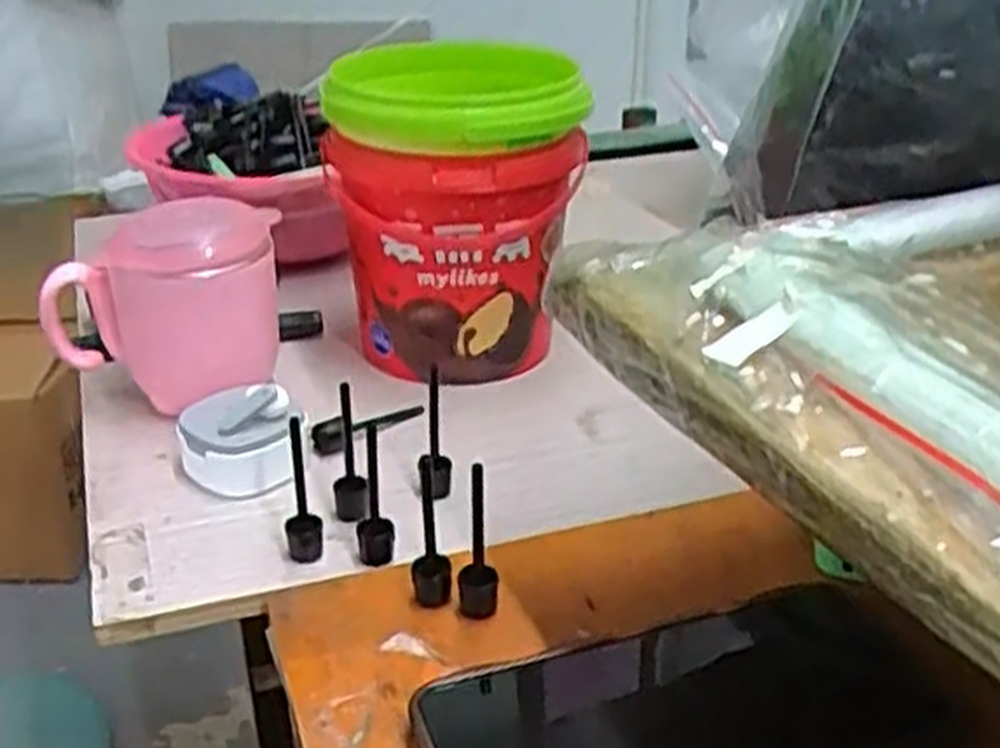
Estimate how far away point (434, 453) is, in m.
0.479
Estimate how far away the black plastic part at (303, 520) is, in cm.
44.7
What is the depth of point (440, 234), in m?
0.529
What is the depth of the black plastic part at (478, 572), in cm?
40.5
